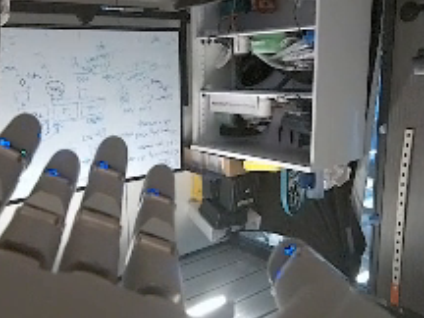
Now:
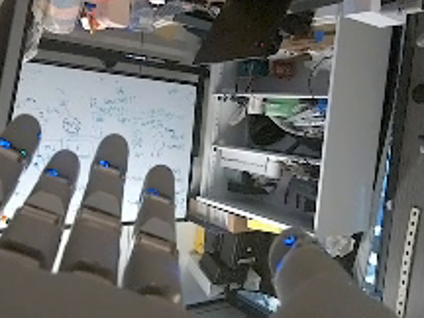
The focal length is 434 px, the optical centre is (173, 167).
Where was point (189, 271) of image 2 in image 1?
[190, 219]
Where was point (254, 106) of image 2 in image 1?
[239, 46]
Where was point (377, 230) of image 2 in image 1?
[373, 155]
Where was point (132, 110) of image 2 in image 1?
[115, 66]
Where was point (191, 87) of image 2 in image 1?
[173, 33]
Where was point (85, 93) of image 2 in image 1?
[65, 53]
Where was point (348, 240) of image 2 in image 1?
[344, 169]
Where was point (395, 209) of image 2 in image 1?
[389, 132]
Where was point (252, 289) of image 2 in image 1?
[253, 229]
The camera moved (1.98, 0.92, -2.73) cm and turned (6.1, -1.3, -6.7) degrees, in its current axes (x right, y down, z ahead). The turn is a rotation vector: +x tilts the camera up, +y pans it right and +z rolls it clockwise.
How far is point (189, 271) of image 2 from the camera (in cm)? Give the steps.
Match in image 1: (190, 219)
Lens distortion: small, but non-square pixels can throw off triangulation
Depth ≈ 300.1 cm
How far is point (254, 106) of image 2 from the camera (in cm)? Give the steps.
Match in image 1: (239, 46)
Lens distortion: small, but non-square pixels can throw off triangulation
Depth ≈ 256.5 cm
